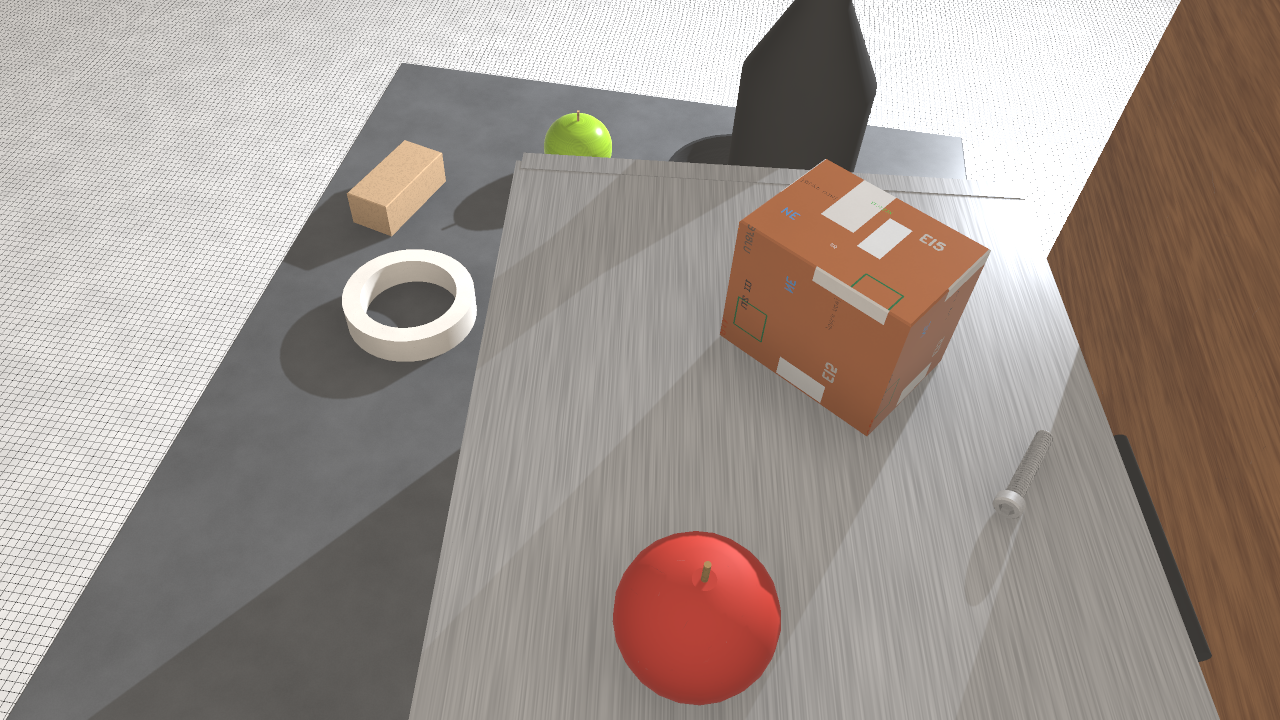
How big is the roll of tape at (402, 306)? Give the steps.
Physical span ~ 10.1 cm
Edge pixels: (347, 321), (473, 289)
Apparent span = sqrt((473 - 347)**2 + (321 - 289)**2) = 130 px
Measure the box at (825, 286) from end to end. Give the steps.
Physical span ~ 11.3 cm
Edge pixels: (737, 237), (944, 352)
Apparent span = sqrt((944 - 737)**2 + (352 - 237)**2) = 237 px
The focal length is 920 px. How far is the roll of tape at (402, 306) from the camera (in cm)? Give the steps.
Distance from the camera = focal length * physical span / apparent span = 920 * 10.1 / 130 = 71.5 cm
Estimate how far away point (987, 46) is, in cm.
237.4
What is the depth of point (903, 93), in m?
2.21
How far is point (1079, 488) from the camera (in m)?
0.41
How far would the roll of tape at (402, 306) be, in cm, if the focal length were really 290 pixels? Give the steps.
Distance from the camera = focal length * physical span / apparent span = 290 * 10.1 / 130 = 22.5 cm
